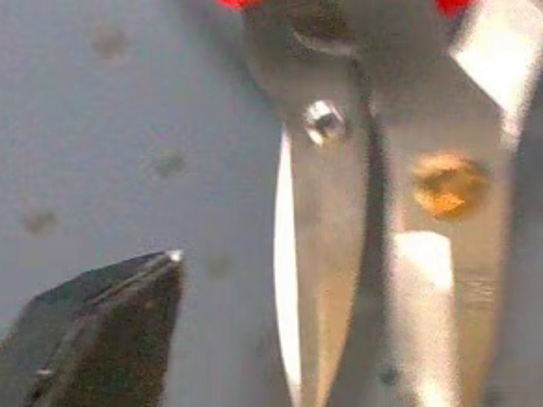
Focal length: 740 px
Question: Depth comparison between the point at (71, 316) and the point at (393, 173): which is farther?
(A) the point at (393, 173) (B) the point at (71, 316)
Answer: A

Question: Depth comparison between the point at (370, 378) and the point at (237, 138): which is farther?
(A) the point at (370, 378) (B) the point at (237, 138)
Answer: A

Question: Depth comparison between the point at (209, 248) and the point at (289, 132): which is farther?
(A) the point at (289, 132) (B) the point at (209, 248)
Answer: B

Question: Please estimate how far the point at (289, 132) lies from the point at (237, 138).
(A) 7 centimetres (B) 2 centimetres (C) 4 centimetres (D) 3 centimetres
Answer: B

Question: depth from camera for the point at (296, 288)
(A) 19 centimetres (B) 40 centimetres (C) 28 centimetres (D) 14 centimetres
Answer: D

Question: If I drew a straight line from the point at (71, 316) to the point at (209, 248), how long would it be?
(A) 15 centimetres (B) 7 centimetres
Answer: B

